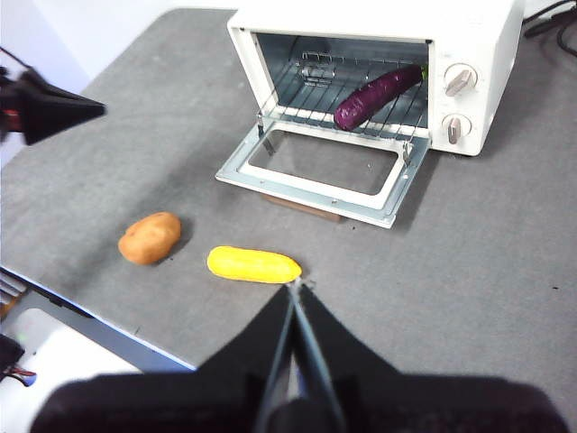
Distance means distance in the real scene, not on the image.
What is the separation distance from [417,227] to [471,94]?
177mm

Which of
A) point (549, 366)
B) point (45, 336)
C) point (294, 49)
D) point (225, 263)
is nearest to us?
point (549, 366)

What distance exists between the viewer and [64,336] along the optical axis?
578 mm

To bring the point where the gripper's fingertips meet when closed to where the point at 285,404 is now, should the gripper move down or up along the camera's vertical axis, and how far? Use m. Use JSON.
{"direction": "down", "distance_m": 0.021}

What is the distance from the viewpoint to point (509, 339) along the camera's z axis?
0.441 metres

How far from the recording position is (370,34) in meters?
0.482

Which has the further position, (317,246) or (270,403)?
(317,246)

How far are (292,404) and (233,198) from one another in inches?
22.33

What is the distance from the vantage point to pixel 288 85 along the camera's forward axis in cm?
70.0

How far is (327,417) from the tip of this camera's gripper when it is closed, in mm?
57

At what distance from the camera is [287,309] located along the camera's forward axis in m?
0.108

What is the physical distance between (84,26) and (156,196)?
980 mm

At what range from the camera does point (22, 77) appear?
0.428 meters

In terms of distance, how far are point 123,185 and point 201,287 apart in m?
0.288

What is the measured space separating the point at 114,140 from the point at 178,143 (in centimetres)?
15.5

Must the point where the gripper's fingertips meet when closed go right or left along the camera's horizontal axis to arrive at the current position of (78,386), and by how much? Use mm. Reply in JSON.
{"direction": "left", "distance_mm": 29}

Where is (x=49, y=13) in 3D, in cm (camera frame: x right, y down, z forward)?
(-82.8, -67.9, 136.3)

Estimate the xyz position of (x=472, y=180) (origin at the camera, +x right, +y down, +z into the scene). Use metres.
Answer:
(0.246, -0.048, 0.566)

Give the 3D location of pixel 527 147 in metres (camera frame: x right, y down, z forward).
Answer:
(0.327, -0.096, 0.576)

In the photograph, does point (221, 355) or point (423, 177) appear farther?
point (423, 177)

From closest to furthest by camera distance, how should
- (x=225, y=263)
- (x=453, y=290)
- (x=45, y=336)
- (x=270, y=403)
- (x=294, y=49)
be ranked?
(x=270, y=403), (x=453, y=290), (x=225, y=263), (x=45, y=336), (x=294, y=49)

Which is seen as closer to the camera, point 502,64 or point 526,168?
point 502,64

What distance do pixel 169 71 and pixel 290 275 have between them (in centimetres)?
62.6

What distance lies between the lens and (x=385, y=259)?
53.1 cm

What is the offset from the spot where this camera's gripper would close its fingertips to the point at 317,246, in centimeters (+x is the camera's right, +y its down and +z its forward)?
(3.1, 1.8, 43.4)

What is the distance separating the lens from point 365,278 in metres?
0.523

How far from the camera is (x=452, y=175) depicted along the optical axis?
1.902 ft
